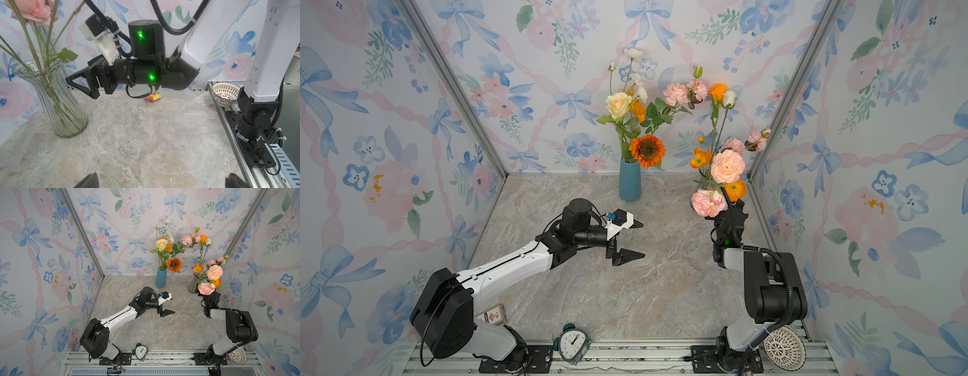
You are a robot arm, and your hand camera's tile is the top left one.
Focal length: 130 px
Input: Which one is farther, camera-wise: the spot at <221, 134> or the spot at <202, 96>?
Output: the spot at <202, 96>
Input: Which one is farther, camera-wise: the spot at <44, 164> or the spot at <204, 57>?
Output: the spot at <44, 164>
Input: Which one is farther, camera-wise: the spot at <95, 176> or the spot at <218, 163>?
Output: the spot at <218, 163>
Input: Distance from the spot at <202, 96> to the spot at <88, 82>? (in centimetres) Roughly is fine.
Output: 45 centimeters
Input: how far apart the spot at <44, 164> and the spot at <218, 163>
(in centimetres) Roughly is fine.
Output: 48 centimeters
